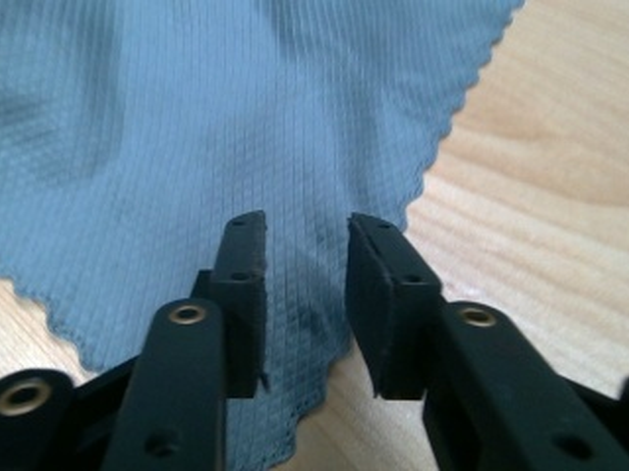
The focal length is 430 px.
Along the camera's viewing axis, the spot at (12, 314) is 10.4cm out.
The z-distance from the camera to the spot at (335, 252) is 10.3cm.
Between the cloth at (181, 108) and the spot at (266, 57), the one closer to the camera is the cloth at (181, 108).
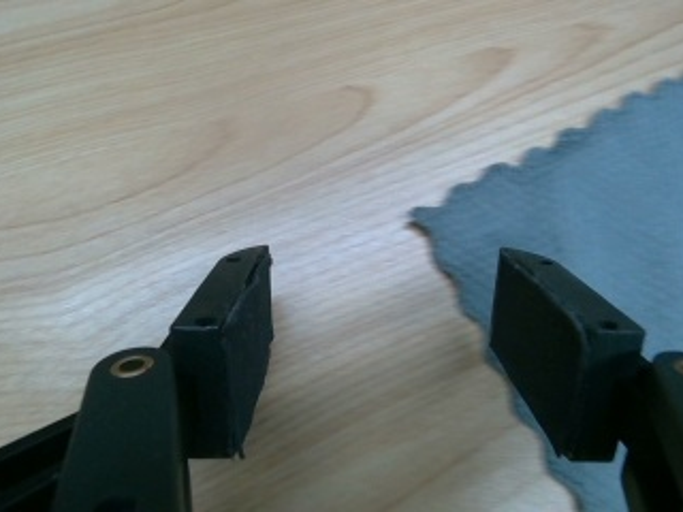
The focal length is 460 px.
Along the camera's viewing axis, the grey cloth at (654, 201) is 13.3cm out.
The z-distance from the camera to the spot at (496, 385) is 11.0cm.
Between the spot at (654, 201) and the spot at (436, 378), the one closer to the camera is the spot at (436, 378).
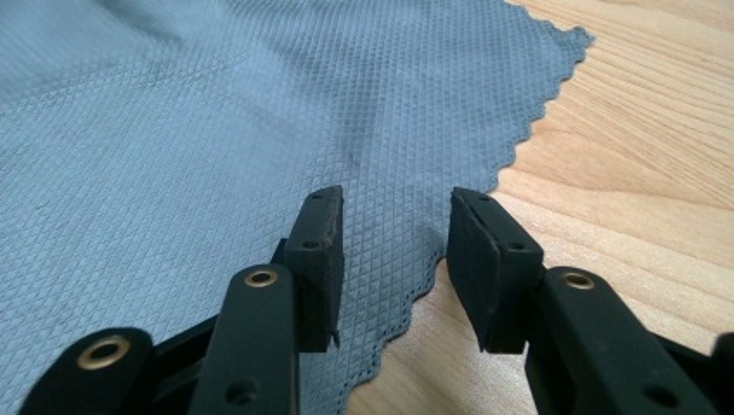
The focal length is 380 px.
Along the camera's viewing axis, the cloth at (217, 130) is 12.8cm out.
The z-distance from the camera to the spot at (483, 106) is 14.1cm.
Between the spot at (128, 56) and the spot at (71, 159), the one closer to the camera is the spot at (71, 159).
